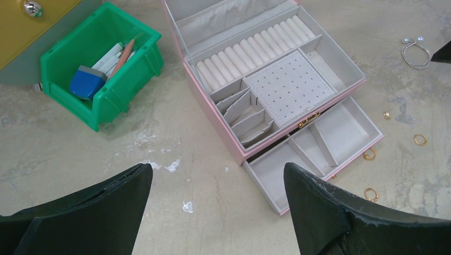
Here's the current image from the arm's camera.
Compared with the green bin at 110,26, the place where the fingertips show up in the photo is lower.
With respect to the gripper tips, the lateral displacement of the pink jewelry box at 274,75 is 3 inches right.
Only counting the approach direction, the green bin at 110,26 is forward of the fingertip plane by 13 inches.
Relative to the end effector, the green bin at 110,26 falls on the left.
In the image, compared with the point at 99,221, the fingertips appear higher.
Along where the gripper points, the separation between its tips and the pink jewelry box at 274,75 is 9 inches.
